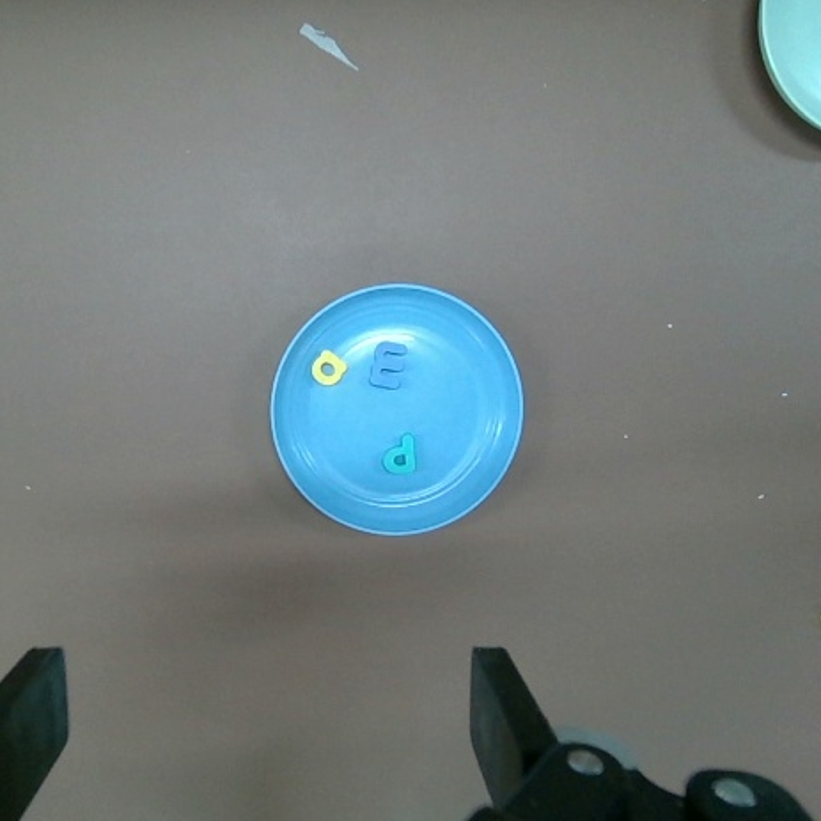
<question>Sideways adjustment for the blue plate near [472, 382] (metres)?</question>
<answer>0.136 m to the right</answer>
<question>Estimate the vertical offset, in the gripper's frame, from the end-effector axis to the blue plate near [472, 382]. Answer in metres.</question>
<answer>0.045 m up</answer>
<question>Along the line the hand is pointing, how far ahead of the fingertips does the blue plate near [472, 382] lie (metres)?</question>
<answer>About 0.392 m</answer>
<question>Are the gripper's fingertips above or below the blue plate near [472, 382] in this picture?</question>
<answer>Below</answer>
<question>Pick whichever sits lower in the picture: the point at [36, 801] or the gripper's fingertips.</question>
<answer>The point at [36, 801]</answer>
